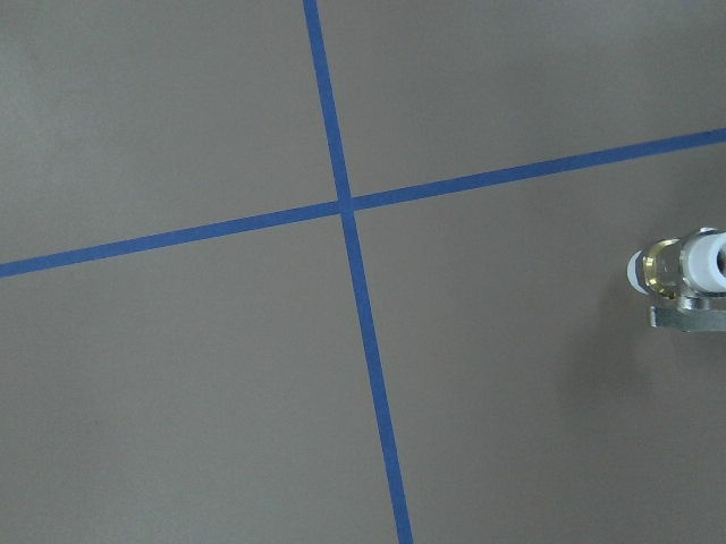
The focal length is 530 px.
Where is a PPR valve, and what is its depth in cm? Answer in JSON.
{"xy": [682, 271], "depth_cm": 30.3}
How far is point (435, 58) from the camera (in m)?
0.390
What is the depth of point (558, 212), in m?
0.382
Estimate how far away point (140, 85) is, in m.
0.396
